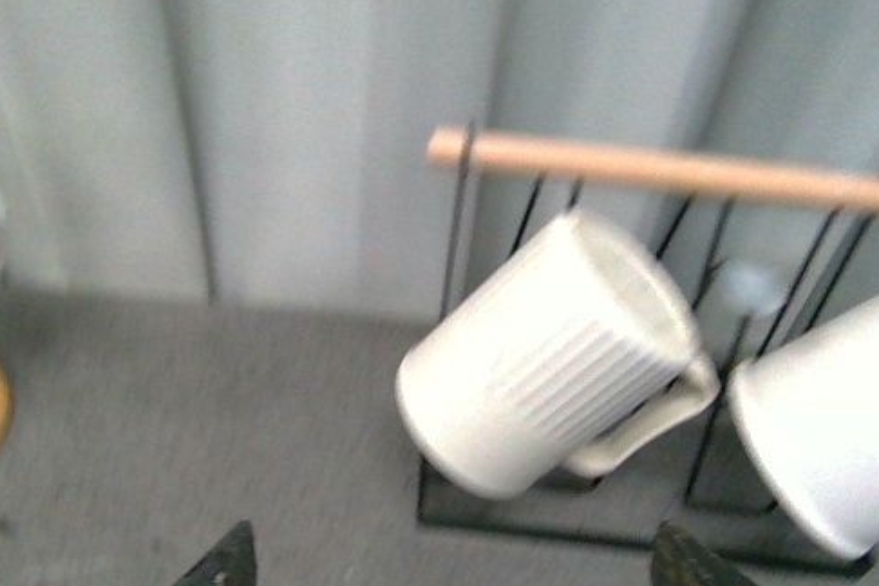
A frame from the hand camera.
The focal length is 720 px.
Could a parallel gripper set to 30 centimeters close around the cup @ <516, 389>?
yes
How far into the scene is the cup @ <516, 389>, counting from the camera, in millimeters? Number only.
268
